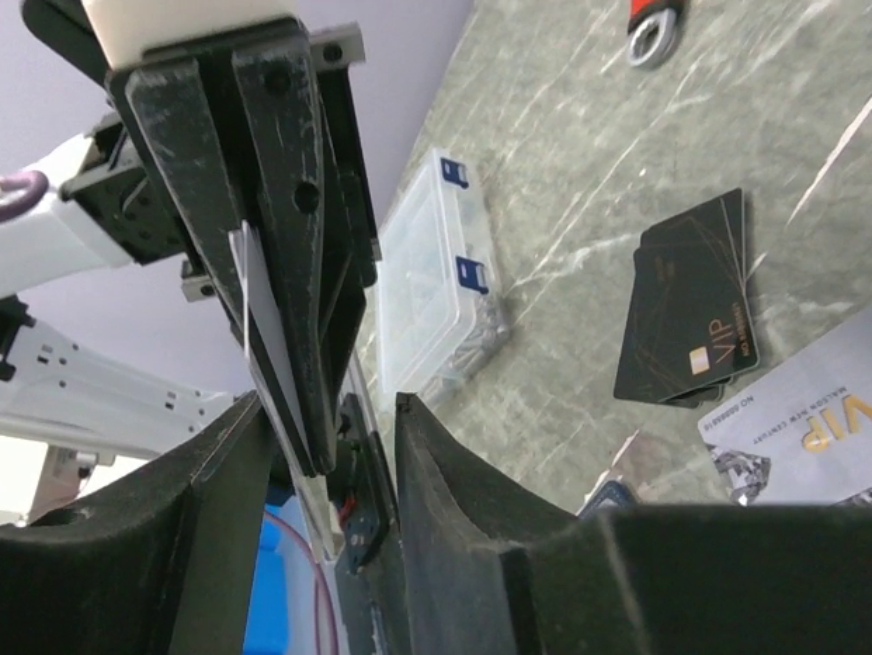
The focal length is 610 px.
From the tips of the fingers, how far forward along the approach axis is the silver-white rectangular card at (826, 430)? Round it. That'd be 3 centimeters.
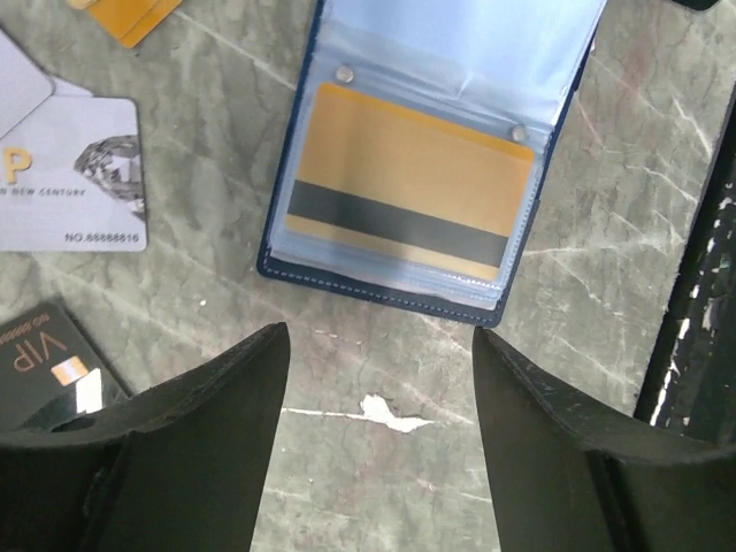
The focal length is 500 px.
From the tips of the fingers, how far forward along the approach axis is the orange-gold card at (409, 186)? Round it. That'd be 6 centimeters.
